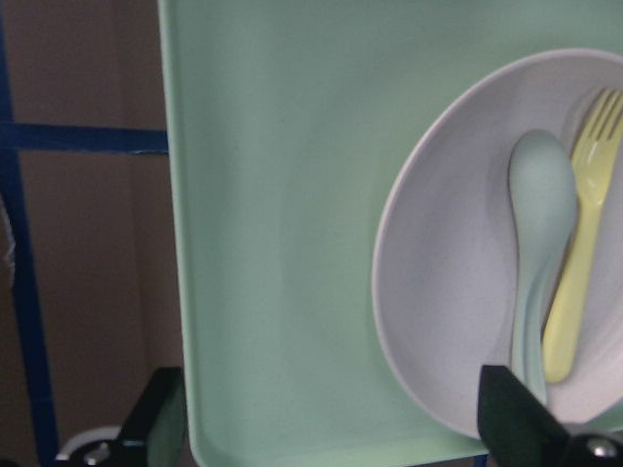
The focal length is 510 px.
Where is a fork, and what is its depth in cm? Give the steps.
Position in the image: (593, 158)
Endpoints: (545, 375), (611, 89)
Span in the image = sqrt((611 - 545)^2 + (375 - 89)^2) = 294 px
Actual span ≈ 13.7 cm
Depth = focal length * actual span / span in the image = 510 * 13.7 / 294 = 23.8 cm
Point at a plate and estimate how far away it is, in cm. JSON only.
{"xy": [444, 249], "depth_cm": 23.2}
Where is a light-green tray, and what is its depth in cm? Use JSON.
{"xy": [302, 100], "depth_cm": 19.4}
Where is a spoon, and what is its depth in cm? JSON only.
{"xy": [541, 179], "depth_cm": 22.0}
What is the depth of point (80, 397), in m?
0.22
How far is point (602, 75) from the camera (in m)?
0.21
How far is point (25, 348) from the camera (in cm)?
20.5
